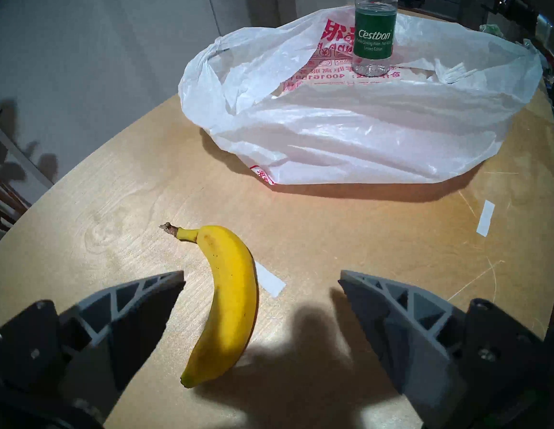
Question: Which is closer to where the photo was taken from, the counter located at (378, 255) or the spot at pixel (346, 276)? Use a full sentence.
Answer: Of the counter located at (378, 255) and the spot at pixel (346, 276), the camera is closer to the spot at pixel (346, 276).

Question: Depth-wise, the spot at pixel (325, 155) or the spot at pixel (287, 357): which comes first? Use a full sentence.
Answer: Of the spot at pixel (325, 155) and the spot at pixel (287, 357), the shallower in depth is the spot at pixel (287, 357).

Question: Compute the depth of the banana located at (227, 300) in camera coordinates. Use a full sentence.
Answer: The distance from the camera to the banana located at (227, 300) is 6.4 inches.

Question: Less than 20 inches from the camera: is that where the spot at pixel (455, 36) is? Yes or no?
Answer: yes

